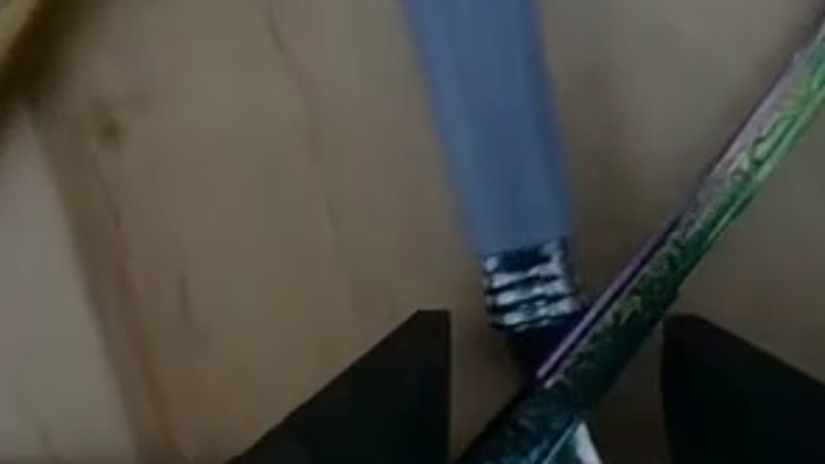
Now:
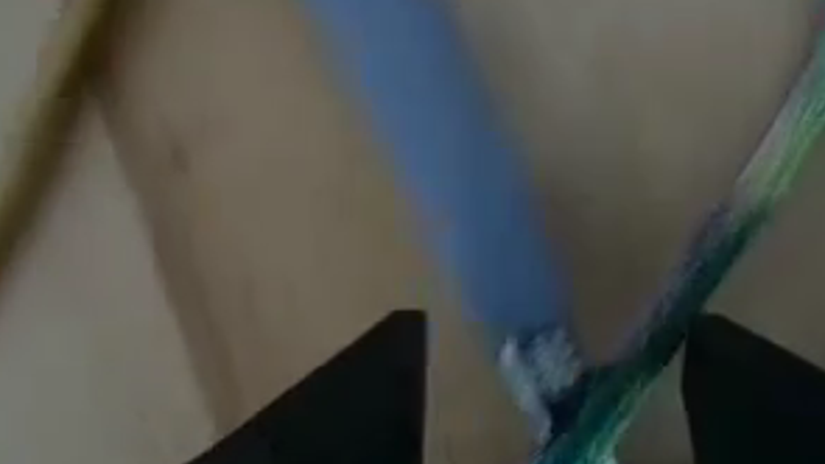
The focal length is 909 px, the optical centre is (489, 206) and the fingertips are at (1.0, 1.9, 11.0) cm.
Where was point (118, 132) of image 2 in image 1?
[47, 126]
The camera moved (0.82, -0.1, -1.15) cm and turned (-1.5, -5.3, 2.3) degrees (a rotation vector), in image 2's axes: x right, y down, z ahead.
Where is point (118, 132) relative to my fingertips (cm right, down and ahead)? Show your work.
Same point in image 1: (47, 126)
Lens distortion: small
Corrected for the turn = (47, 126) rotated by (1.5, 5.3, -2.3) degrees = (143, 121)
Disparity in x = 143 - 118 = 25 px
Pixels from centre = 143 - 489 = -346 px
Depth = (focal length × move right - pixels from centre × move ahead) / disparity = (909 × 0.82 - (-346) × (-1.15)) / 25 = (745.38 - 397.9) / 25 = 347.48 / 25 = 13.9 cm
Right of the camera = (x - centre x) × depth / focal length = (118 - 489) × 13.9 / 909 = -5.7 cm
Down from the camera = (y - centre y) × depth / focal length = (132 - 206) × 13.9 / 909 = -1.1 cm
From the fingertips = (right, down, depth) - fingertips = (-5.7, -1.1, 13.9) - (1.0, 1.9, 11.0) = (-6.7, -3.0, 2.9) cm
If I closed now, would that point be between the fingertips? no
